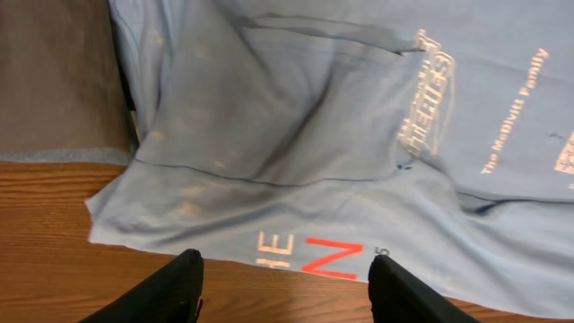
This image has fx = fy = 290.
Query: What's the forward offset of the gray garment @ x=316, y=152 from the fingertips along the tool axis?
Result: Roughly 15.2 centimetres
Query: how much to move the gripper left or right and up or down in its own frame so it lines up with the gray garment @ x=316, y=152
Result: Right by 2.3 centimetres, then down by 2.8 centimetres
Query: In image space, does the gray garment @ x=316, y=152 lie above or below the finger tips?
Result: Above
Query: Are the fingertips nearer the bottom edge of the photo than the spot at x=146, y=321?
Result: No
